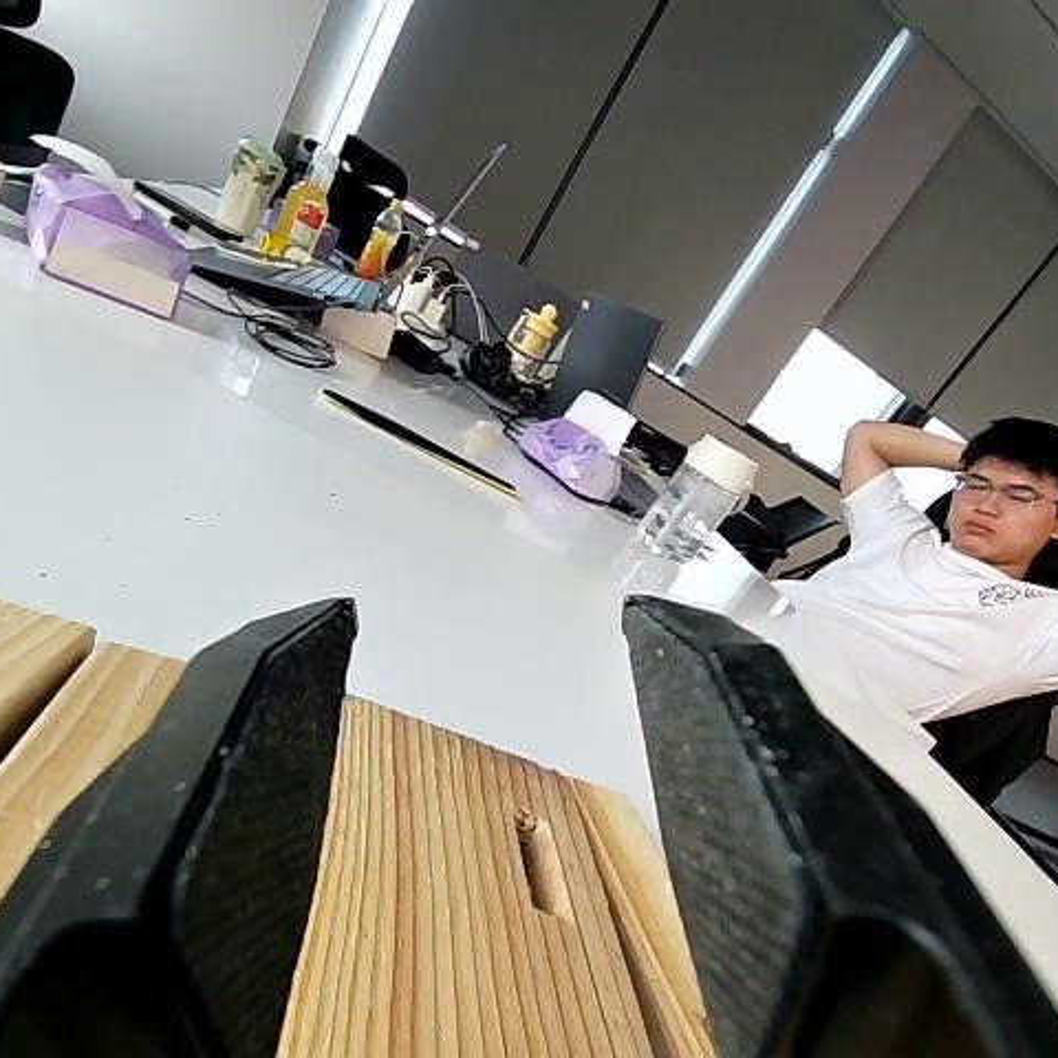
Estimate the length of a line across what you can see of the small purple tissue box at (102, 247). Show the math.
Physical size ≈ 6.9 cm
Edges: (88, 287), (120, 200)
Size in the image = √((120 − 88)² + (287 − 200)²) = 93 px
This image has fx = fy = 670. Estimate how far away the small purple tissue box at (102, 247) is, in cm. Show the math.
Depth = focal length × physical size / size in the image = 670 × 6.9 / 93 = 49.7 cm
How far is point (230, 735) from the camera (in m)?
0.06
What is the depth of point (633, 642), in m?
0.10
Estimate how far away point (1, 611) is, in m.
0.19
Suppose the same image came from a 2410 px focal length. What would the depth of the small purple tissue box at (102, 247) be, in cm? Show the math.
Depth = focal length × physical size / size in the image = 2410 × 6.9 / 93 = 178.8 cm
